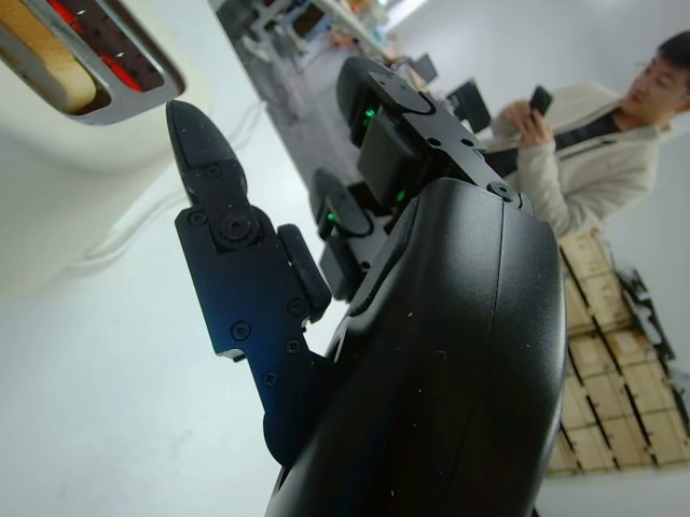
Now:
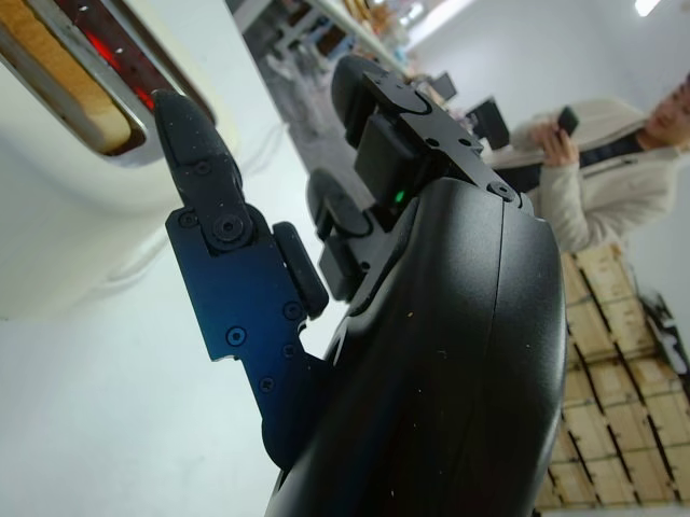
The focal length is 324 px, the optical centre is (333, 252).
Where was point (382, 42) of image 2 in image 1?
[361, 22]
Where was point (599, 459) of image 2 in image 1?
[580, 428]
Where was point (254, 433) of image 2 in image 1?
[243, 408]
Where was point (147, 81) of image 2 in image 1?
[112, 44]
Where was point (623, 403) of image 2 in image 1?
[601, 374]
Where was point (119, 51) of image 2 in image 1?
[81, 12]
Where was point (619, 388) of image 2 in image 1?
[597, 359]
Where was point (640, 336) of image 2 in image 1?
[617, 309]
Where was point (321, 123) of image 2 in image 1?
[301, 106]
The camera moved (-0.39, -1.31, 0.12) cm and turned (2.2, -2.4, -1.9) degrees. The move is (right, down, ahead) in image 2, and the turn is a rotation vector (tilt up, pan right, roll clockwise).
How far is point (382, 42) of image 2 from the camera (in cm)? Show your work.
Same point in image 1: (361, 22)
Lens distortion: small
Without the rotation = (361, 22) rotated by (-2.2, 2.4, 1.9) degrees = (381, 40)
Shift in y = 40 - 42 = -2 px, too small to triangulate
Depth by eye ≈ 169.4 cm
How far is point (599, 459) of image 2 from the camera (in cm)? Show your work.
Same point in image 1: (580, 428)
Lens distortion: too large to triangulate
Depth by eye ≈ 216.3 cm
